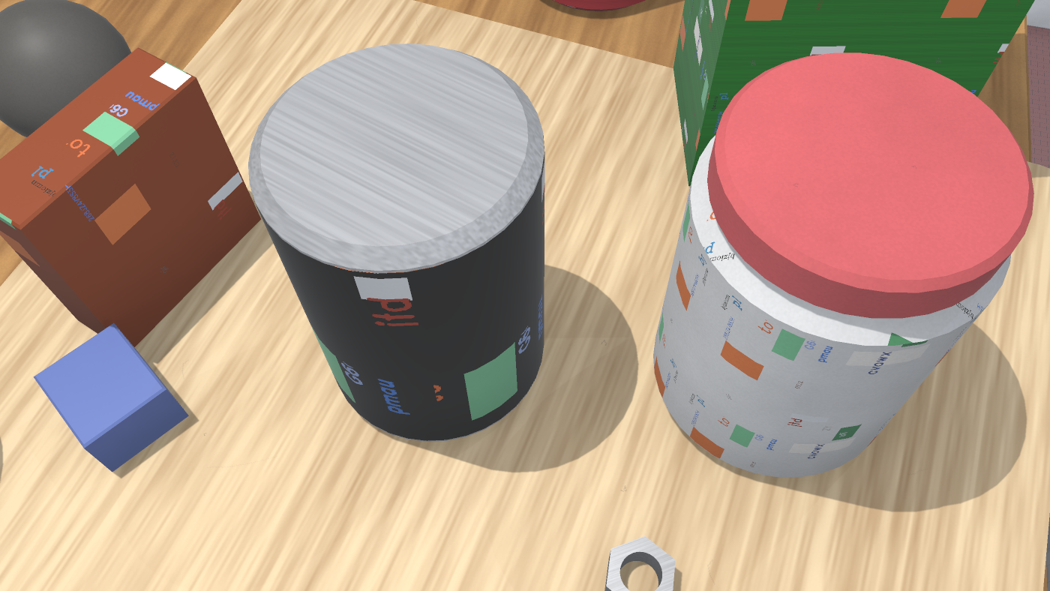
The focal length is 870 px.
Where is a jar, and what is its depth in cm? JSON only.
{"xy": [832, 256], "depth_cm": 18.9}
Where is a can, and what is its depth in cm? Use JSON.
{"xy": [412, 232], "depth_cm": 19.8}
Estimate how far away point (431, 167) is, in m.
0.208
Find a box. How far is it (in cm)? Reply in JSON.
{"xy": [125, 196], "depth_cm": 27.2}
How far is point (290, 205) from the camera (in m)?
0.203
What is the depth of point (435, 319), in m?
0.219
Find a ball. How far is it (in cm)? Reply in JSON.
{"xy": [51, 58], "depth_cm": 31.7}
